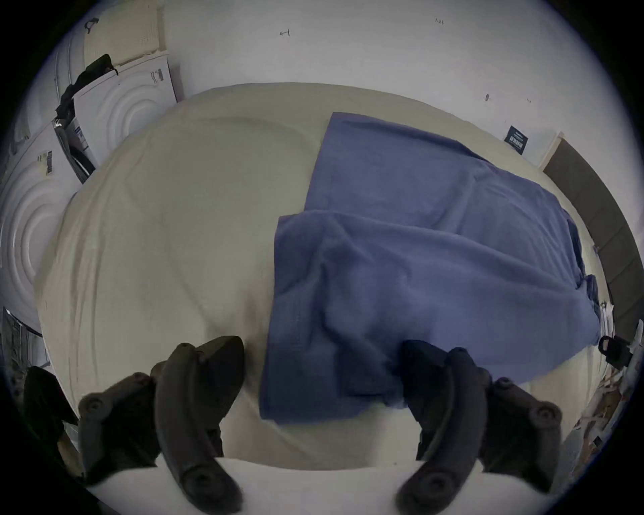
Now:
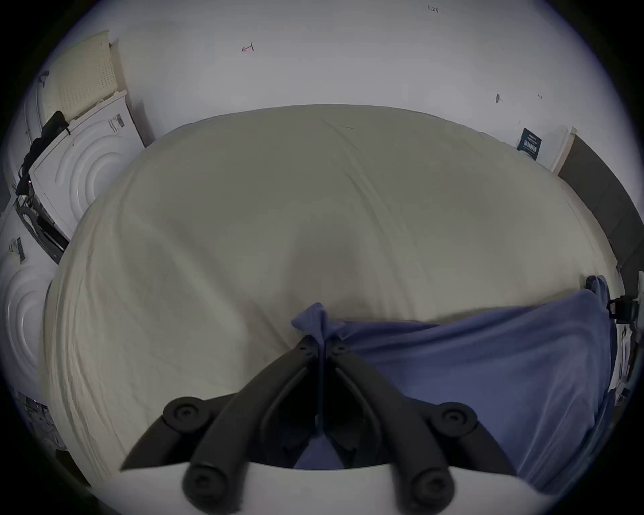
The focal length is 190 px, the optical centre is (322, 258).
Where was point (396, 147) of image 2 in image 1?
[389, 110]
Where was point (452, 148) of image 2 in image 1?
[431, 119]
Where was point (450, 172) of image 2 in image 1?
[422, 124]
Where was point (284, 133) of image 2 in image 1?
[315, 95]
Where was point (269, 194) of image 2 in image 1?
[313, 113]
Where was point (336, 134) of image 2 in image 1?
[350, 100]
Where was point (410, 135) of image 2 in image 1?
[401, 108]
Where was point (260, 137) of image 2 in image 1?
[297, 95]
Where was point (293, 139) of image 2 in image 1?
[322, 98]
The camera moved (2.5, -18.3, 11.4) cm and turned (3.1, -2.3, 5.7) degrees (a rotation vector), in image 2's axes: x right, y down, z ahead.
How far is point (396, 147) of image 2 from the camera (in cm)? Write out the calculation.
Match in image 1: (389, 110)
Lens distortion: too large to triangulate
Estimated depth ≈ 25.7 cm
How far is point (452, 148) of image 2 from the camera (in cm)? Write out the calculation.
Match in image 1: (431, 119)
Lens distortion: too large to triangulate
Estimated depth ≈ 28.1 cm
